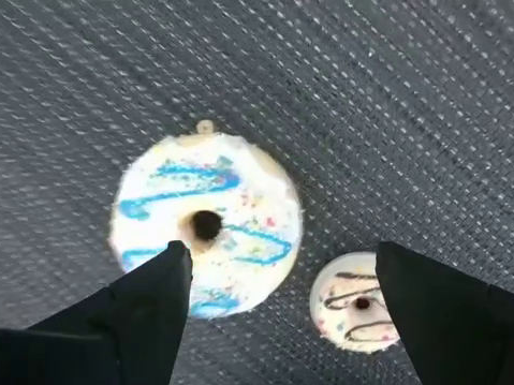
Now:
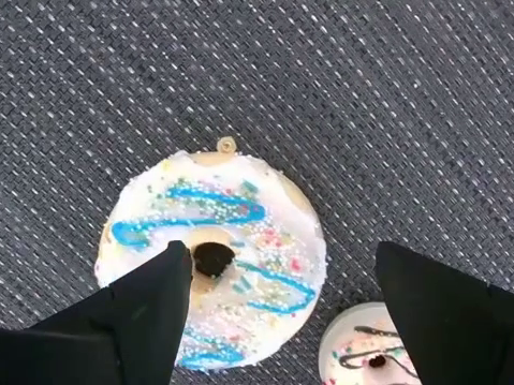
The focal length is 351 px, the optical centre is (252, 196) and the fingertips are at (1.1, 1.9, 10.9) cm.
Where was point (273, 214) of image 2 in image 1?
[246, 181]
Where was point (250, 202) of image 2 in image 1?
[226, 172]
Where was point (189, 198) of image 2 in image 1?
[175, 175]
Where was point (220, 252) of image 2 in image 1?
[211, 219]
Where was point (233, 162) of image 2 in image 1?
[210, 141]
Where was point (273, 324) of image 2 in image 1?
[257, 273]
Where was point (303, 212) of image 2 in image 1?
[272, 177]
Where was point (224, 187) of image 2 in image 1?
[203, 162]
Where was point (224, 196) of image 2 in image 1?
[203, 170]
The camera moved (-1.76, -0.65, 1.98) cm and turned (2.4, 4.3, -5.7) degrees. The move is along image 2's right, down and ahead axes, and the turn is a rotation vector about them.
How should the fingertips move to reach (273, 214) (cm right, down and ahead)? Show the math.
Same point in image 1: (246, 181)
Lens distortion: small
Corrected for the turn = (246, 181) rotated by (-2.4, -4.3, 5.7) degrees = (220, 194)
Parallax in x = 220 - 273 = -53 px
Pixels from centre = 220 - 252 = -32 px
Depth = (focal length * move right - pixels from centre * move ahead) / parallax = (351 * (-1.76) - (-32) * 1.98) / (-53) = (-617.76 - (-63.36)) / (-53) = -554.4 / (-53) = 10.5 cm
Right of the camera = (x - centre x) * depth / focal length = (273 - 252) * 10.5 / 351 = 0.6 cm
Down from the camera = (y - centre y) * depth / focal length = (214 - 196) * 10.5 / 351 = 0.5 cm
Offset = (right, down, depth) - fingertips = (0.6, 0.5, 10.5) - (1.1, 1.9, 10.9) = (-0.5, -1.4, -0.4) cm
Is that point where the fingertips would close? maybe
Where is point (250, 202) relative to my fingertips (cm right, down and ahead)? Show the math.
Same point in image 1: (226, 172)
Lens distortion: small
Corrected for the turn = (226, 172) rotated by (-2.4, -4.3, 5.7) degrees = (201, 183)
Parallax in x = 201 - 250 = -49 px
Pixels from centre = 201 - 252 = -51 px
Depth = (focal length * move right - pixels from centre * move ahead) / parallax = (351 * (-1.76) - (-51) * 1.98) / (-49) = (-617.76 - (-100.98)) / (-49) = -516.78 / (-49) = 10.5 cm
Right of the camera = (x - centre x) * depth / focal length = (250 - 252) * 10.5 / 351 = -0.1 cm
Down from the camera = (y - centre y) * depth / focal length = (202 - 196) * 10.5 / 351 = 0.2 cm
Offset = (right, down, depth) - fingertips = (-0.1, 0.2, 10.5) - (1.1, 1.9, 10.9) = (-1.2, -1.7, -0.4) cm
Is that point where the fingertips would close? maybe
